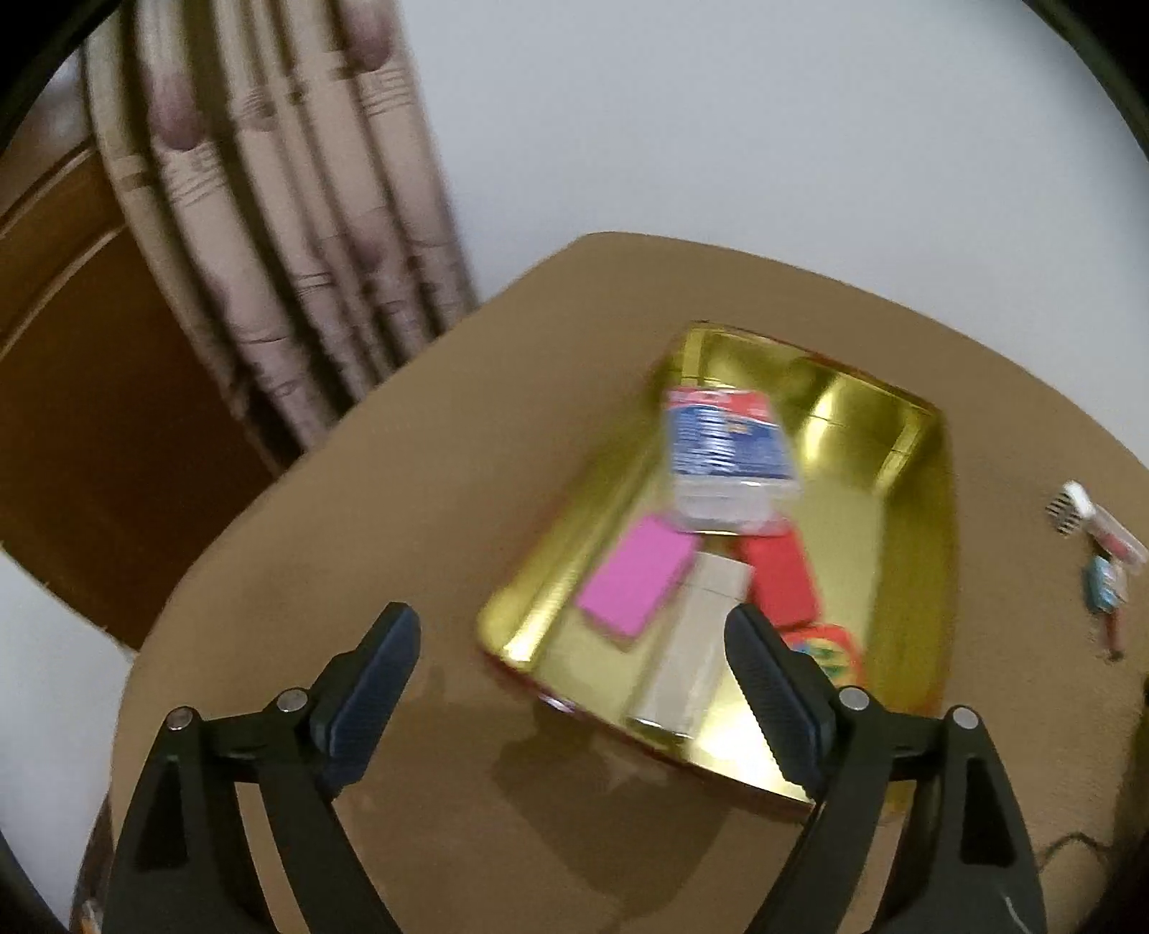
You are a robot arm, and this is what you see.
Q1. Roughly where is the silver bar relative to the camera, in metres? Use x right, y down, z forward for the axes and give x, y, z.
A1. 0.046, 0.067, 0.161

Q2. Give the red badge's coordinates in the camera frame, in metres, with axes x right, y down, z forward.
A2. 0.102, 0.065, 0.148

